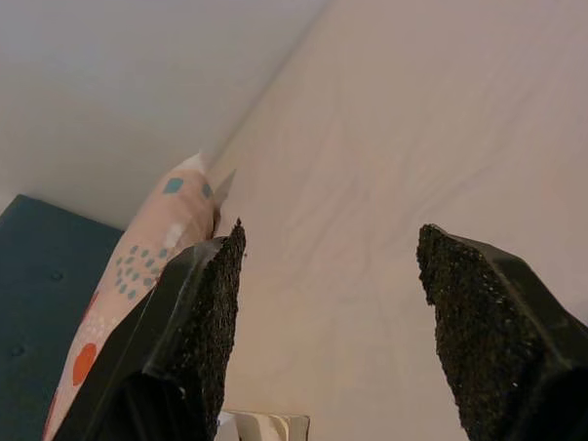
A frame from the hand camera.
- I want to know how far the spot at [279, 396] is from the camera. (Unit: inches)
= 15.2
- How far from the camera would you say the spot at [28, 349] is? (Unit: inches)
= 34.4
- Using depth, how far is the spot at [279, 396] from the spot at [28, 349]? (Unit: inches)
= 29.9
- The spot at [94, 321] vs the spot at [537, 72], which is nearer the lens?
= spot at [537, 72]
- I'd like to know which is nearer the camera: the spot at [479, 136] or the spot at [76, 59].
= spot at [479, 136]
